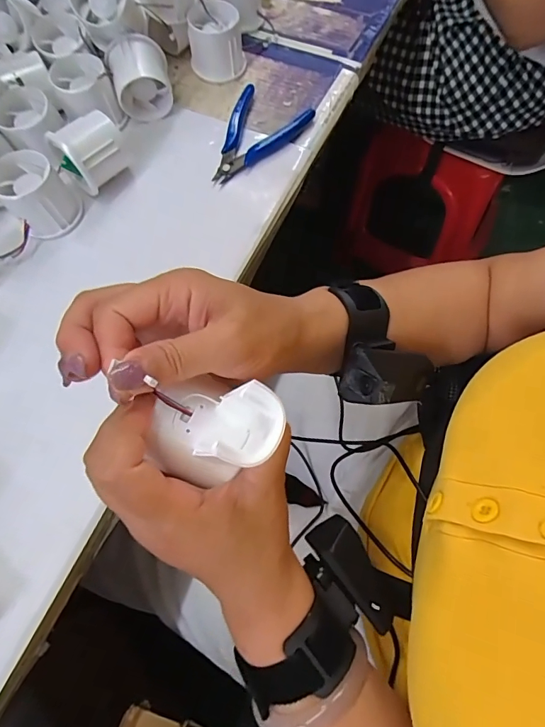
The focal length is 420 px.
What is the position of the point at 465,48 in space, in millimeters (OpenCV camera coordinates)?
(292, -476, 599)

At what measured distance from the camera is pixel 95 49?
411 mm

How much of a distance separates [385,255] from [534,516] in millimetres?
914

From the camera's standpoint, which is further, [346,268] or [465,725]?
[346,268]

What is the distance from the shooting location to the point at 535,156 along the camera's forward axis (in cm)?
71.7

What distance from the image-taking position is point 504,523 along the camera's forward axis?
0.189 meters

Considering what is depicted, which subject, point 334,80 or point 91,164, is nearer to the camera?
point 91,164

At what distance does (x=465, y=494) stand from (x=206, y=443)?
5.28 inches

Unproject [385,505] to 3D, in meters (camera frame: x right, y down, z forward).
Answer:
(0.092, 0.116, 0.343)

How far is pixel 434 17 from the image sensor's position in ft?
1.964

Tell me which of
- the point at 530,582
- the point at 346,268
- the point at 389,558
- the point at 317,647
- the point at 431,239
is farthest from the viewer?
the point at 431,239

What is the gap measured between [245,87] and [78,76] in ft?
0.528

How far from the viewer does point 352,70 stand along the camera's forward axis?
0.435m

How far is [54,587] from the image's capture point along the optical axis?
296mm

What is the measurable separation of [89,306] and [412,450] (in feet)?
0.929

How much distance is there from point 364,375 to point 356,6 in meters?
0.491

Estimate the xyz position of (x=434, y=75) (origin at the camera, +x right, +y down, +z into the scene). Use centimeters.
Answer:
(25.2, -44.9, 62.1)

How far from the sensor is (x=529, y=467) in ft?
0.645

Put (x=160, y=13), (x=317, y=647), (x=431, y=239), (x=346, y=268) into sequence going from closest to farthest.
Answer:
(x=317, y=647)
(x=160, y=13)
(x=346, y=268)
(x=431, y=239)

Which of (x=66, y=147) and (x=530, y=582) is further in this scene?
(x=66, y=147)

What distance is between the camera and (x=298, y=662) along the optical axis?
222 mm

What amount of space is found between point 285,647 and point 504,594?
113mm

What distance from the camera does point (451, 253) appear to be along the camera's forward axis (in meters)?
1.017
